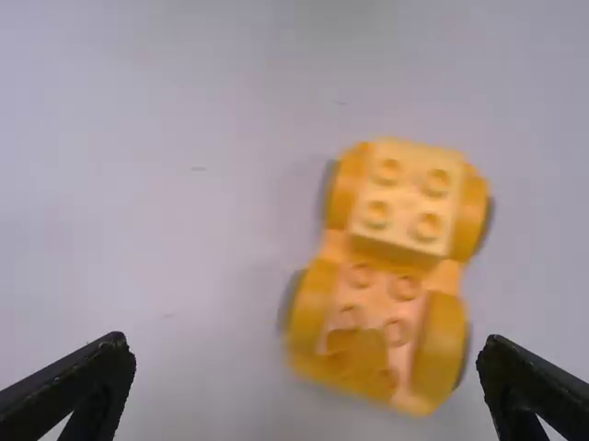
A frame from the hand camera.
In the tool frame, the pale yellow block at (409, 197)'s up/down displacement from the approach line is twenty-eight millimetres up.
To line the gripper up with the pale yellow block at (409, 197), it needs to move thirty-five millimetres right.
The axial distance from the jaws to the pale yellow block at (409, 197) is forty-three millimetres.
